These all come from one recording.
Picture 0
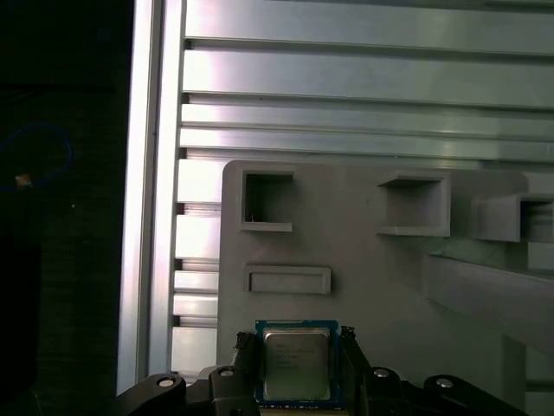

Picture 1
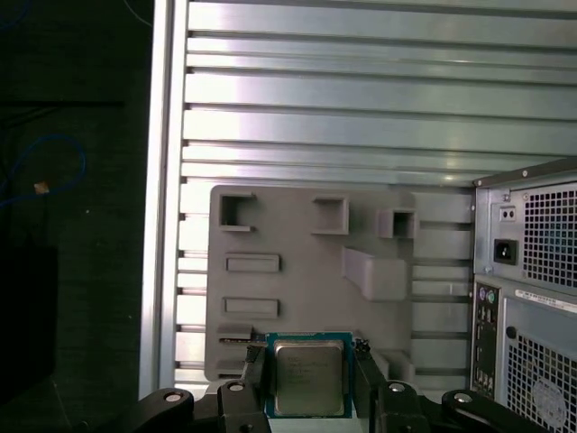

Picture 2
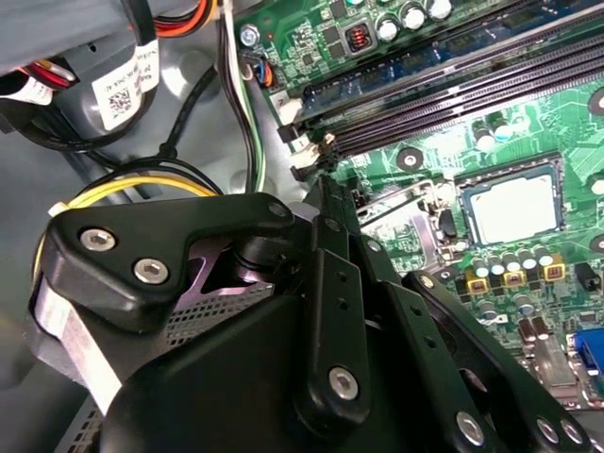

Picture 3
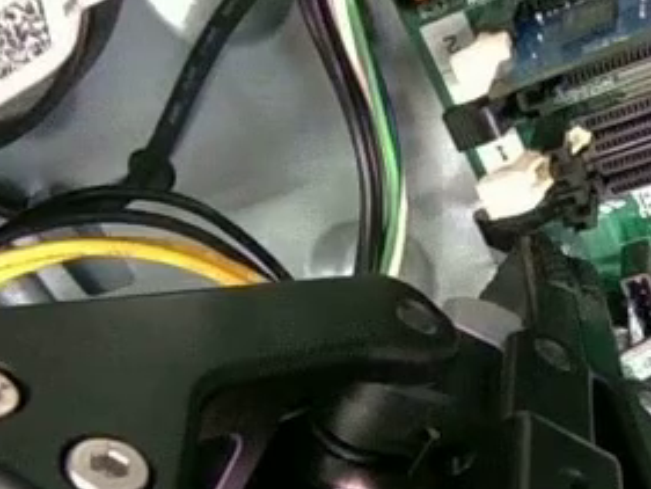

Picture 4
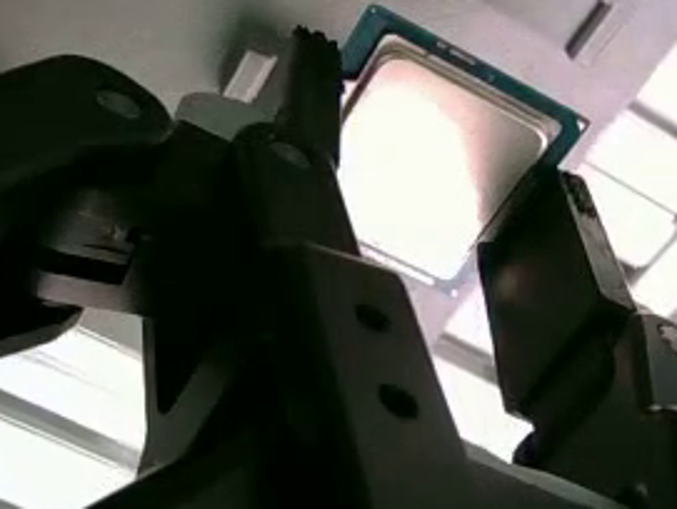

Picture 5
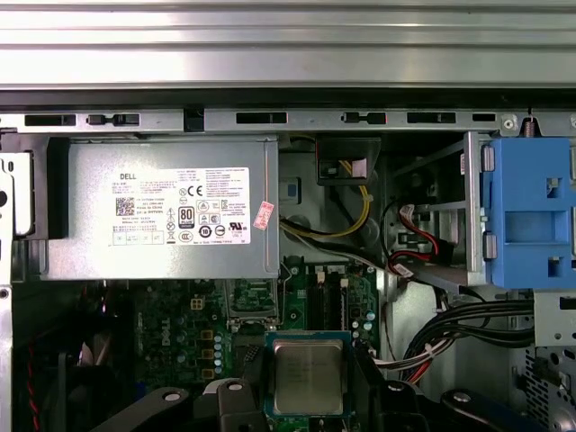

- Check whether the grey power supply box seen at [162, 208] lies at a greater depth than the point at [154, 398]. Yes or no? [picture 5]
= Yes
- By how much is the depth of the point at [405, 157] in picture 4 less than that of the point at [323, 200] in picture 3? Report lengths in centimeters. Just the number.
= 4.1
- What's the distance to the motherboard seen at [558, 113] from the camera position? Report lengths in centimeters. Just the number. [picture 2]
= 14.7
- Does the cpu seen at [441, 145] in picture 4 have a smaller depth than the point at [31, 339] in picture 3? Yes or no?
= No
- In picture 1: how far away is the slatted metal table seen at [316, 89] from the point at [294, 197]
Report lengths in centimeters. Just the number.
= 12.0
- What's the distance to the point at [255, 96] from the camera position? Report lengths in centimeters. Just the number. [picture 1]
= 38.7
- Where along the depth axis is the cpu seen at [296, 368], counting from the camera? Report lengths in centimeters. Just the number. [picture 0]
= 14.7
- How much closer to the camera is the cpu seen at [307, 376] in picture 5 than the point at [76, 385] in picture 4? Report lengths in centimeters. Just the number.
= 11.4
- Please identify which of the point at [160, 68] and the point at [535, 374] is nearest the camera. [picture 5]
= point at [160, 68]
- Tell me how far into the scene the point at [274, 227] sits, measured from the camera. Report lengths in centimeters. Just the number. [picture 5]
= 19.9
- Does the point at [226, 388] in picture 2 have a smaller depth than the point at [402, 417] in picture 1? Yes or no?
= Yes
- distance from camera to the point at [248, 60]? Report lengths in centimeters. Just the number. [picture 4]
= 19.1
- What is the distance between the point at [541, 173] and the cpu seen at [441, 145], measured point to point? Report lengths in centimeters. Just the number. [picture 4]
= 1.6
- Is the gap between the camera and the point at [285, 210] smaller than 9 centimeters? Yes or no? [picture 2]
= No
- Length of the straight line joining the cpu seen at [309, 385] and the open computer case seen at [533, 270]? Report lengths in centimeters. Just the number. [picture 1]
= 26.1
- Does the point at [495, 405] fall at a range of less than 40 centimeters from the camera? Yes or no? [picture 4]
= Yes
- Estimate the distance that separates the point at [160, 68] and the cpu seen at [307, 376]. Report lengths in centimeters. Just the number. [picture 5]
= 16.3
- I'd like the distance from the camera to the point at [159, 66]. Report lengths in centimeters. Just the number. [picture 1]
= 38.5
